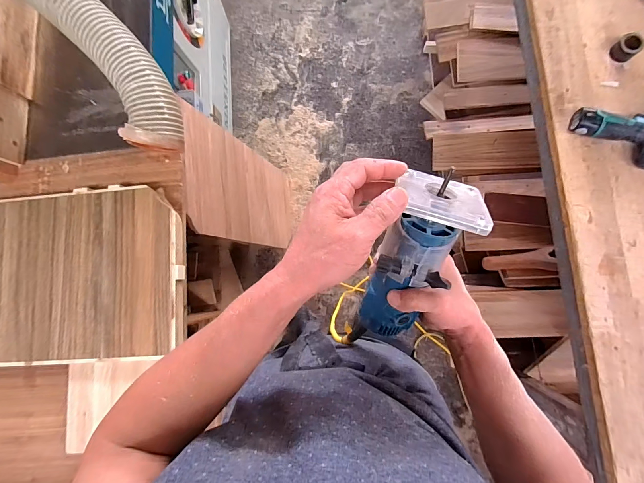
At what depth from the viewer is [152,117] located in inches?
25.50

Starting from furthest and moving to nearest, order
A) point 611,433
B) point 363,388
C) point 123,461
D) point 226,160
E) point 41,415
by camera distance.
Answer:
point 226,160 > point 41,415 > point 611,433 > point 363,388 > point 123,461

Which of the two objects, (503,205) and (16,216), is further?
(503,205)

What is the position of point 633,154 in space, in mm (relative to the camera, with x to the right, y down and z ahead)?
(641, -178, 616)

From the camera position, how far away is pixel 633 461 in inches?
22.12

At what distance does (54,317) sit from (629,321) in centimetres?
118.9

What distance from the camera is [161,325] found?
24.97 inches

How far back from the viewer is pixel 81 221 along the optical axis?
0.688 m

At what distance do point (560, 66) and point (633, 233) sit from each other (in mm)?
385

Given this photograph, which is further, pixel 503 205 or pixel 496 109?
pixel 496 109

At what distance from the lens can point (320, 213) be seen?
25.2 cm

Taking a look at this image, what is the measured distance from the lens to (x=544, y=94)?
0.665 metres

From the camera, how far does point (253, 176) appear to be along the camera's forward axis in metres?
1.181

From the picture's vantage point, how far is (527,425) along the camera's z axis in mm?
319

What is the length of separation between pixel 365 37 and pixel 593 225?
136.2 cm

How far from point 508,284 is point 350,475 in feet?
2.894

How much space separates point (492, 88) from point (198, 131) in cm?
97.5

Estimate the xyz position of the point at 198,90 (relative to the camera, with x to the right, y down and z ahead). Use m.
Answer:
(-0.445, -0.548, 1.113)

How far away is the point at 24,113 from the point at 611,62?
137.0cm

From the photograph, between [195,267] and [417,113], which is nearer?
[195,267]

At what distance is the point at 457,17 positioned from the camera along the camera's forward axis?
103.5cm

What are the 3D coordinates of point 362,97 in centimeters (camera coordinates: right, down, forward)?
(20.0, -70.6, 149.2)

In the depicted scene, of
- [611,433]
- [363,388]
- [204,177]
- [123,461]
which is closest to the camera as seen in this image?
[123,461]
